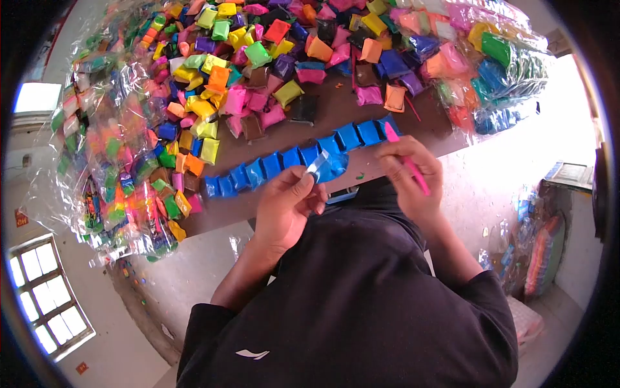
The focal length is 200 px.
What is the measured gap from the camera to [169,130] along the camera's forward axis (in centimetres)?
42.5

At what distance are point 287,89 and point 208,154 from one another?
0.823 feet

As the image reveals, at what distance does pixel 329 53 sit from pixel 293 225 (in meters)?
0.363

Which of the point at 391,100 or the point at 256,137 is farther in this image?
the point at 256,137

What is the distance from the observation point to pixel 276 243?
0.941 feet

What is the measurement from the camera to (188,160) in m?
0.457

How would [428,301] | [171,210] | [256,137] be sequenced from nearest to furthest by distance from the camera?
[428,301] < [256,137] < [171,210]

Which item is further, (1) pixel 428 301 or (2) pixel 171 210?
(2) pixel 171 210

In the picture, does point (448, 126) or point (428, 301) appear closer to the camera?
point (428, 301)

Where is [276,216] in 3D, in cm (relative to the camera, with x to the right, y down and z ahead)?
(-4.1, 3.1, 26.7)

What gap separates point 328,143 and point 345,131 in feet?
0.138

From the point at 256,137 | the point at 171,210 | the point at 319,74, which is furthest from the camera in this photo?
the point at 171,210

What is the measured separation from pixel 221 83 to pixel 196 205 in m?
0.322

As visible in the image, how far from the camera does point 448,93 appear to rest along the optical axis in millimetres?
299

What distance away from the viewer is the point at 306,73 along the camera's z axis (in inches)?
14.00

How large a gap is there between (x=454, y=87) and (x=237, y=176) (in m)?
0.516

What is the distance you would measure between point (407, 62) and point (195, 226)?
2.244 feet

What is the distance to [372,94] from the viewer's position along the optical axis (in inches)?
14.22

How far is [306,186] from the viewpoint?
26.0 cm

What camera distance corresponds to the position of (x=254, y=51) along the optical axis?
33.8 cm

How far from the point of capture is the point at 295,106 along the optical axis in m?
0.404

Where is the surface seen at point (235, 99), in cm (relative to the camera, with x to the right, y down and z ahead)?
(-15.7, -20.7, 38.6)

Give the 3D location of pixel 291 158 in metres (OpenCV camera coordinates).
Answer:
(-0.031, -0.072, 0.408)
